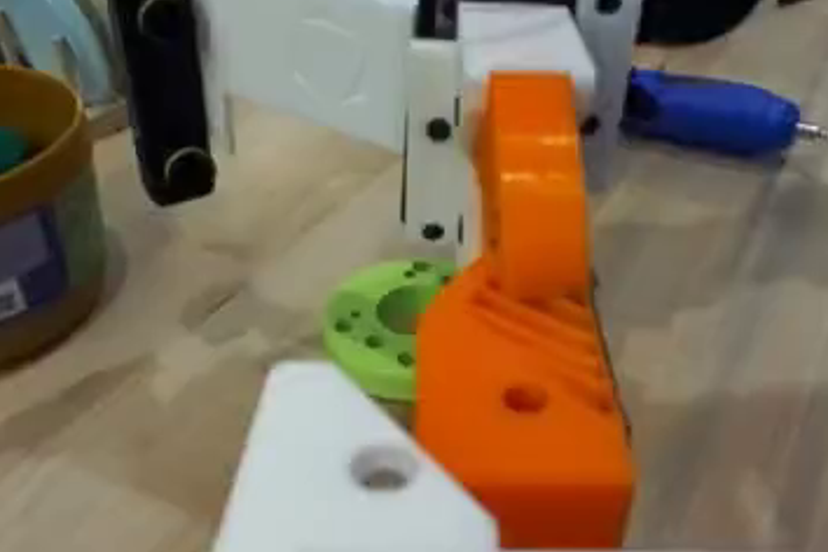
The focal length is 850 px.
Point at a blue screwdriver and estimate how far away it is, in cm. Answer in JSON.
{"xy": [726, 118], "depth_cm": 56.4}
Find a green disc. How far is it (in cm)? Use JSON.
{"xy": [377, 302], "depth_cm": 41.7}
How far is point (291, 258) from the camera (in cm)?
47.8
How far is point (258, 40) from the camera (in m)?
0.302
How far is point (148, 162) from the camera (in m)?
0.329
